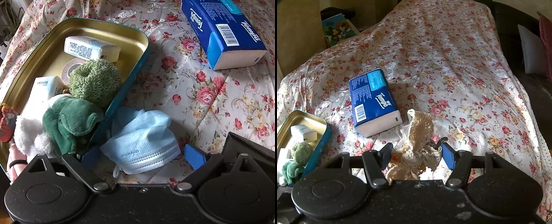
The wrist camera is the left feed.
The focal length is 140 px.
Looking through the camera, point [124, 150] is about 136 mm away.
The front-to-back separation from the blue Tempo tissue pack at pixel [221, 26] back to the gold-lined teal tin at pixel [141, 37] is 56 mm.
Along the camera's viewing axis, point [220, 57] is 150 mm out.
The camera is separated from the green plush toy at pixel [71, 117] by 122 mm.
distance from the green knitted ball at pixel [95, 81] to the blue Tempo tissue pack at pixel [221, 26] is roughly 175 mm
From where the picture was taken, the light blue face mask at pixel [144, 137] is about 131 mm away.
